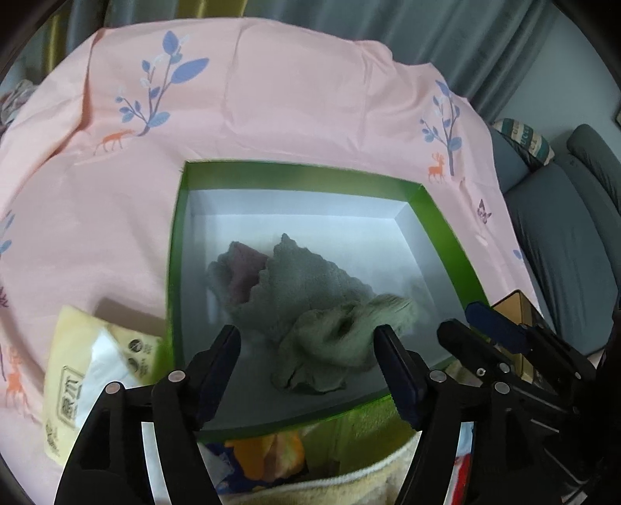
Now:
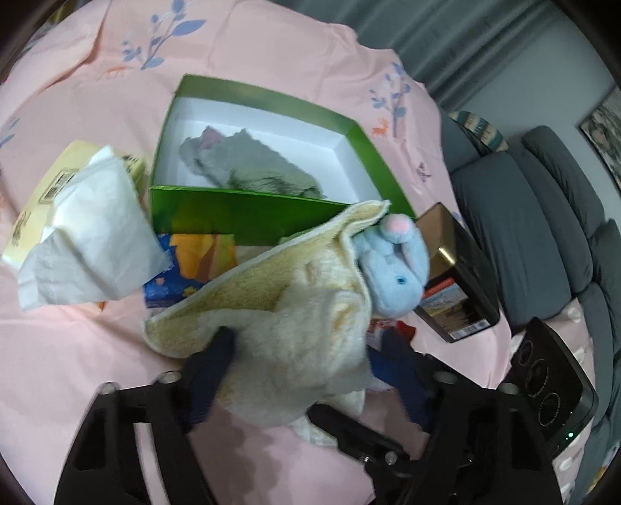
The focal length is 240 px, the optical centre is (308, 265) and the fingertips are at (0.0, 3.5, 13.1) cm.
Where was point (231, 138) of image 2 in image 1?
[269, 258]
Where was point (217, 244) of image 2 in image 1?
[279, 441]
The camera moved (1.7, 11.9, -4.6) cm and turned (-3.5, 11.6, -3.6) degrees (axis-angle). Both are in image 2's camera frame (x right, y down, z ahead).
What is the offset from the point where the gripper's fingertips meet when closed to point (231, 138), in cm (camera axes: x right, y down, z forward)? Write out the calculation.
In image 1: (269, 258)
Lens distortion: too large to triangulate
Depth ≈ 22.1 cm
Right of the camera ≈ -8.1 cm
Down from the camera ≈ -13.6 cm
From the fingertips = (right, down, depth) − fingertips = (-8.1, -13.6, 22.1) − (0.0, 3.5, 13.1) = (-8.1, -17.1, 9.0) cm
Would closing now pinch that exact spot? no
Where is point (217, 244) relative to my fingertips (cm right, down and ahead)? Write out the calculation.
In image 1: (279, 441)
Lens distortion: too large to triangulate
Depth ≈ 17.3 cm
Right of the camera ≈ -6.9 cm
Down from the camera ≈ -1.6 cm
From the fingertips = (right, down, depth) − fingertips = (-6.9, -1.6, 17.3) − (0.0, 3.5, 13.1) = (-6.9, -5.1, 4.2) cm
Would closing now pinch that exact spot? no
